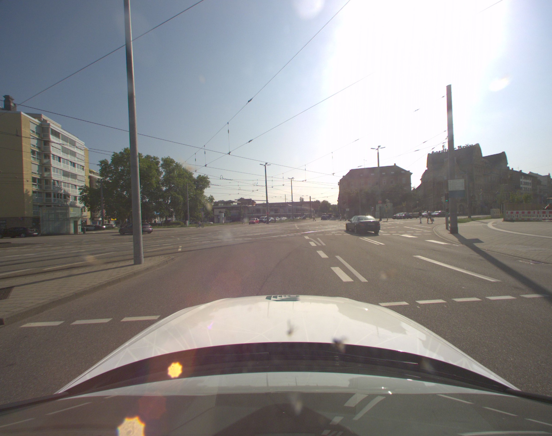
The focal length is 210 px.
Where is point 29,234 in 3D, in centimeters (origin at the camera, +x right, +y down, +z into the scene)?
(-3328, 232, 2742)

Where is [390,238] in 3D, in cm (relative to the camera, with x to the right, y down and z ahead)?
(696, 135, 1298)

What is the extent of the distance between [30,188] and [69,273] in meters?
55.3

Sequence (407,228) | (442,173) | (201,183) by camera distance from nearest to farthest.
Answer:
(407,228) < (201,183) < (442,173)

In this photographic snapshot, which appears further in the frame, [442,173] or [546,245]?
[442,173]

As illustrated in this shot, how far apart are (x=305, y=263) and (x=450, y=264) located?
4.48 m

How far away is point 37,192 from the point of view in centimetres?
4175

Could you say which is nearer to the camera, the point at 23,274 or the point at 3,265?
the point at 23,274

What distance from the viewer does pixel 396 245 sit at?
10338 mm

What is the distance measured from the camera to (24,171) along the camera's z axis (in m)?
39.1

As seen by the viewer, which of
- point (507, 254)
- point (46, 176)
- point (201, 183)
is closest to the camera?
point (507, 254)

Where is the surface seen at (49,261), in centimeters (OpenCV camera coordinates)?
(-935, 181, 840)

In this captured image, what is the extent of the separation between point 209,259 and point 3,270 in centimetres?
679

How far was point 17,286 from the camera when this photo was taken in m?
4.67

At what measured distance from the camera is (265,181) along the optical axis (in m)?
48.0

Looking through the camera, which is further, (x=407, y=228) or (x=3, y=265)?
(x=407, y=228)

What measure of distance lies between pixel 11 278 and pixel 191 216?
223 feet

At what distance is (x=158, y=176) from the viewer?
51.8m

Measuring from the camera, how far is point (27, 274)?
6.15 m

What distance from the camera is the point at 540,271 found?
5414mm

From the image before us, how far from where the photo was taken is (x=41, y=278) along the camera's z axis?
518cm

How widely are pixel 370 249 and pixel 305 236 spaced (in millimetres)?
5915

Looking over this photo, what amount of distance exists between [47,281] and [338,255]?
846cm
